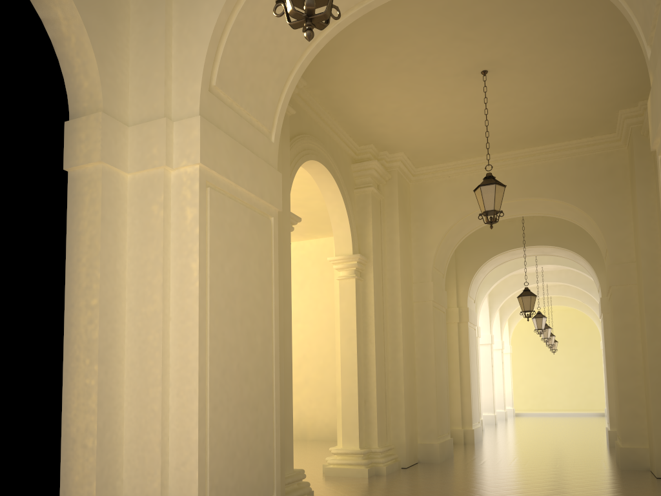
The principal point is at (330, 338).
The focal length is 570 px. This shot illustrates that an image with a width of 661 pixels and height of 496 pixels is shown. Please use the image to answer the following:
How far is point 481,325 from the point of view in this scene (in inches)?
1001

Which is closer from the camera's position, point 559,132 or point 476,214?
point 559,132

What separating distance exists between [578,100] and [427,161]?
3393 mm

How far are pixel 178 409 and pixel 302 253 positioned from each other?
583 inches

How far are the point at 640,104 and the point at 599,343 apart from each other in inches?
1108

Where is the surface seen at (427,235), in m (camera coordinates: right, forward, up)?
(2.19, 12.80, 2.33)

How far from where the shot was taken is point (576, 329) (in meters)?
36.0

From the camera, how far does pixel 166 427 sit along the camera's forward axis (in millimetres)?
4764

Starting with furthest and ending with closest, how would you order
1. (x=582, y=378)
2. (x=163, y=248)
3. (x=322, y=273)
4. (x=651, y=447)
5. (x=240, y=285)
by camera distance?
(x=582, y=378), (x=322, y=273), (x=651, y=447), (x=240, y=285), (x=163, y=248)

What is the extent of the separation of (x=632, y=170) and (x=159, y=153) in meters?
9.31

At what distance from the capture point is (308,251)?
751 inches

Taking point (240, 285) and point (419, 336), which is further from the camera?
point (419, 336)

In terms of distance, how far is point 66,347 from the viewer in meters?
4.80

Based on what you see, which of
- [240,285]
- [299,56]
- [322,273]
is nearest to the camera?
[240,285]

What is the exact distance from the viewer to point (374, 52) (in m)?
8.39

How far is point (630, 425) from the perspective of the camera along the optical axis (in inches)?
429

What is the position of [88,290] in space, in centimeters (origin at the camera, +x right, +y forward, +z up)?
(-204, 475, 40)

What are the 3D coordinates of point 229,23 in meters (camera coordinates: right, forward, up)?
(-0.91, 5.09, 2.83)

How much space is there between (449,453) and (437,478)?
317 centimetres

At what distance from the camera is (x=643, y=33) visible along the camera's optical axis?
464 centimetres

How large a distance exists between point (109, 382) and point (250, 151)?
8.72 feet

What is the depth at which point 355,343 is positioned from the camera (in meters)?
11.0

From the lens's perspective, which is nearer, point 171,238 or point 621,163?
point 171,238
